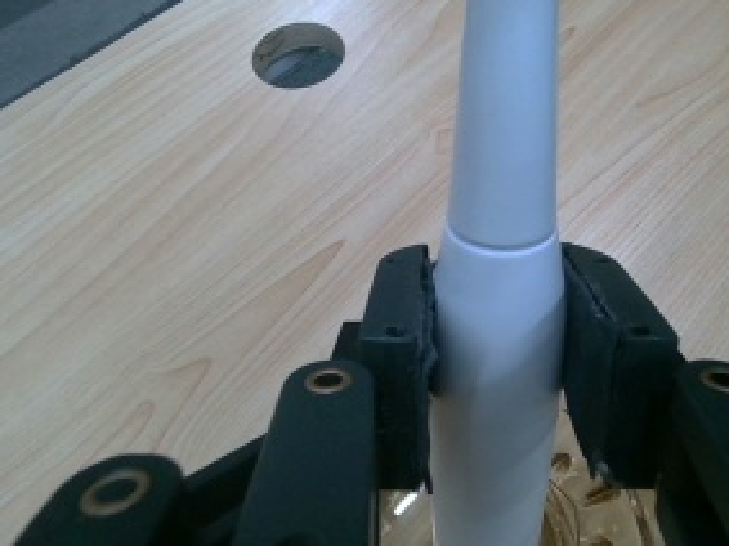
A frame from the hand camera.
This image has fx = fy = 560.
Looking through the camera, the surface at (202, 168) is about eleven inches away.
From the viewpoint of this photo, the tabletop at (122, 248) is ten inches away.
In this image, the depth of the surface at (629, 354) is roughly three inches.
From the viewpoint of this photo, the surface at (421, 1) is twelve inches away.
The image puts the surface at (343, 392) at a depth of three inches.
